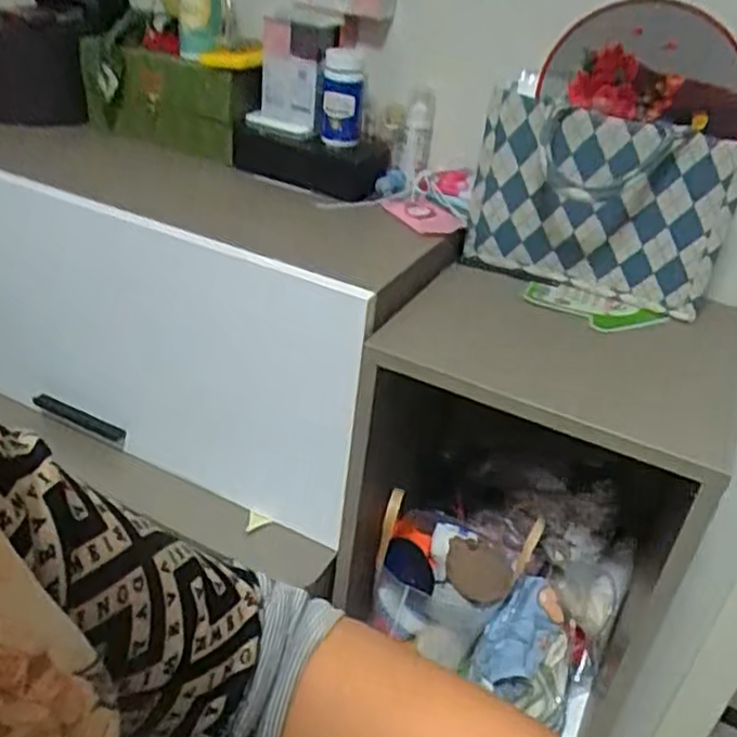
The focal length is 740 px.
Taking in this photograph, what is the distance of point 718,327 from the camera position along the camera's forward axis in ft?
2.76

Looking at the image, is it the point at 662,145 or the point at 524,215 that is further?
the point at 524,215

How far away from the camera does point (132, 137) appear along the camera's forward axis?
1.05 metres

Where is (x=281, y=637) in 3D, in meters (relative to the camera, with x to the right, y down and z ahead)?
(-0.043, 0.132, 0.365)

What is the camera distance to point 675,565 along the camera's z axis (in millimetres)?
698

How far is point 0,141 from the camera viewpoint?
3.597 feet

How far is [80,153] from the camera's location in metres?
1.08

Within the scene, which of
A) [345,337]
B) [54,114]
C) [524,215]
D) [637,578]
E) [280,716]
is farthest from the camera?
[54,114]

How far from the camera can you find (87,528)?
0.30m

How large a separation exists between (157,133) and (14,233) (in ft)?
0.80

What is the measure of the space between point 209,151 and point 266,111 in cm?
9.5

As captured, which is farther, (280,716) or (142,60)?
(142,60)

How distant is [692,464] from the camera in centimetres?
61.6

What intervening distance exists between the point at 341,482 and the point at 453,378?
236mm

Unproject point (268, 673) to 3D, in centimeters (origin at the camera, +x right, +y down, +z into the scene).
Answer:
(-4.8, 14.6, 35.5)

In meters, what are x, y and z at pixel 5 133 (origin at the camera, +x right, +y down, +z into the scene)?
(-0.533, -0.345, 1.093)

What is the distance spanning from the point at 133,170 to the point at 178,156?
85 mm

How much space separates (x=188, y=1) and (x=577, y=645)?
0.96 meters

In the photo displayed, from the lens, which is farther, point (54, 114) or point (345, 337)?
point (54, 114)

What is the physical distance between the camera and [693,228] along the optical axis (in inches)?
30.76

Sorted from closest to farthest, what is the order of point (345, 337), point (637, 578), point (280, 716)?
point (280, 716) → point (345, 337) → point (637, 578)

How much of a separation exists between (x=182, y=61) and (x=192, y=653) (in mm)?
885

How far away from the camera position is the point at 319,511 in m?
0.89
